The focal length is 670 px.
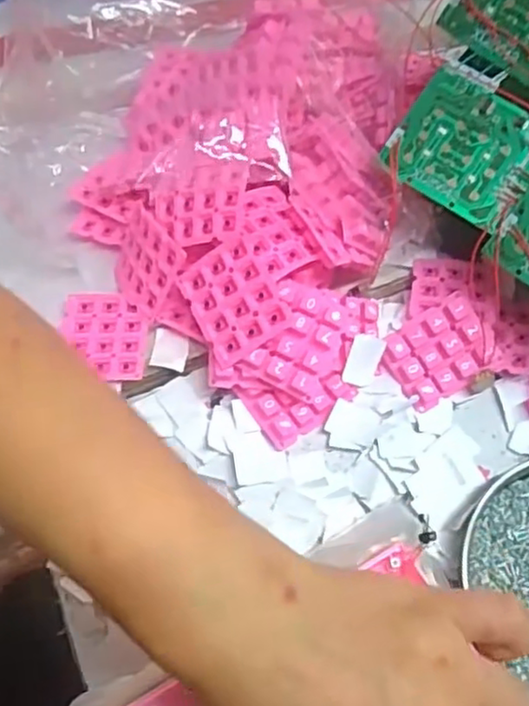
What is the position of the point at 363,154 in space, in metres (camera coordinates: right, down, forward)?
(0.060, -0.118, 0.409)

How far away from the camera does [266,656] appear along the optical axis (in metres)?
0.210

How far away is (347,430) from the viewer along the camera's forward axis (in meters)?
0.382

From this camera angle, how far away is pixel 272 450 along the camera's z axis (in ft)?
1.253

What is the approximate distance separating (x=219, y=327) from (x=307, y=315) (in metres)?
0.050

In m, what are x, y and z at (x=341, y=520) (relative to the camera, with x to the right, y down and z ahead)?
(0.041, 0.091, 0.354)

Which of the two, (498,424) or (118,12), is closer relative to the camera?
(498,424)

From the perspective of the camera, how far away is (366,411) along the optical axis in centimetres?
38.7

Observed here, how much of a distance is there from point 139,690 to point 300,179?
0.285 meters

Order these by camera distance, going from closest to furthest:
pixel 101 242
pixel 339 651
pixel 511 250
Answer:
pixel 339 651, pixel 511 250, pixel 101 242

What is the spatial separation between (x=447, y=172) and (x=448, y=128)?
25 millimetres

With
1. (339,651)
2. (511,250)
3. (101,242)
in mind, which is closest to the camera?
(339,651)

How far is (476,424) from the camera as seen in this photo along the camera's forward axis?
15.24 inches

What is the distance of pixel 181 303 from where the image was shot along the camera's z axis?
40.2 centimetres

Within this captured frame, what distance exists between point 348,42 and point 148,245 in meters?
0.196

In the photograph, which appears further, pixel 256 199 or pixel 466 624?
pixel 256 199

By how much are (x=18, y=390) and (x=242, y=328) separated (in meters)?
0.152

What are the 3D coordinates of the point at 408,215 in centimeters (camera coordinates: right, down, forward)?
(8.9, -8.4, 41.6)

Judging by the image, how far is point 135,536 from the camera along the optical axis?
8.53 inches

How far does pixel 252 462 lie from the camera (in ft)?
1.235

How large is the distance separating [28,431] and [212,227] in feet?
0.608

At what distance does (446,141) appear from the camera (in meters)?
0.384

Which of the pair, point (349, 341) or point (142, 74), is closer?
point (349, 341)
